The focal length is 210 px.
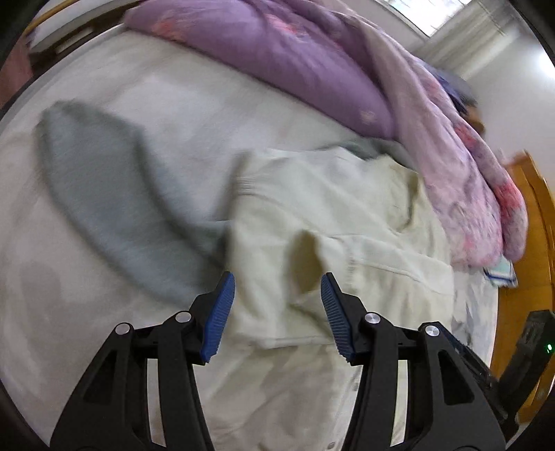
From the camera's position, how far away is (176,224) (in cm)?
22.5

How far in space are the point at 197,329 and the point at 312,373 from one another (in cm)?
23.7

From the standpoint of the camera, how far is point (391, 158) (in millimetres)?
397

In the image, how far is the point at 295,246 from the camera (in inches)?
9.52

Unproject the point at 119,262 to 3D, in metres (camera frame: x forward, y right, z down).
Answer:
(0.184, -0.177, 0.042)

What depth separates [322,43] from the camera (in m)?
0.39

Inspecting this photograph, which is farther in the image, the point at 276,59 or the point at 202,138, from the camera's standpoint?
the point at 276,59

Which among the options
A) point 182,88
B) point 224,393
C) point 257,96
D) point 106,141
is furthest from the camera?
point 257,96

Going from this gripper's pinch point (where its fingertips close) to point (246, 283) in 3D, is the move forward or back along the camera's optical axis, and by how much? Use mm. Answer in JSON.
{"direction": "forward", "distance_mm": 71}

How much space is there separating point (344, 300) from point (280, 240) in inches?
5.96

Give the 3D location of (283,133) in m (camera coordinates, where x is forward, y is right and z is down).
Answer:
(0.336, 0.007, -0.154)

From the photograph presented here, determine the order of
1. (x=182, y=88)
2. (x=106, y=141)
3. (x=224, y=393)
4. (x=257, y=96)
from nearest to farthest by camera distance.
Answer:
1. (x=224, y=393)
2. (x=106, y=141)
3. (x=182, y=88)
4. (x=257, y=96)

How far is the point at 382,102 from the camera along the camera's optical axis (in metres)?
0.38

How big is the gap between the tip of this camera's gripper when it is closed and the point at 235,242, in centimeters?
10.0

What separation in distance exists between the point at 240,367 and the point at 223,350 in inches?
1.15

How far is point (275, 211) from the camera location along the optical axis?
24.7 centimetres

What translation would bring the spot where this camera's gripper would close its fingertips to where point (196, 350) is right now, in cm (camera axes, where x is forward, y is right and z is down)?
(-7.0, -2.9, 1.0)

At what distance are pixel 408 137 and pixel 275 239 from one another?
398mm

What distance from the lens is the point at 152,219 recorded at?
21.5cm

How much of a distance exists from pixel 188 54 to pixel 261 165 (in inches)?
13.07

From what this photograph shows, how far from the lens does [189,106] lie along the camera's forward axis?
0.28 meters

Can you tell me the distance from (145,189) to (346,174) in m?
0.29

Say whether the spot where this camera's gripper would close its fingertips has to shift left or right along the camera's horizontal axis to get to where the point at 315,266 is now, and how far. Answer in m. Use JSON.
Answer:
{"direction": "right", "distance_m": 0.042}

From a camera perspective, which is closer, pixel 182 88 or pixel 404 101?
pixel 182 88

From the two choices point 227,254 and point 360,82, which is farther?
point 360,82

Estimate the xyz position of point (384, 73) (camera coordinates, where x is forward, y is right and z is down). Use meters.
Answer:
(0.381, 0.261, -0.375)

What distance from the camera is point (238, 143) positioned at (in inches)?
11.65
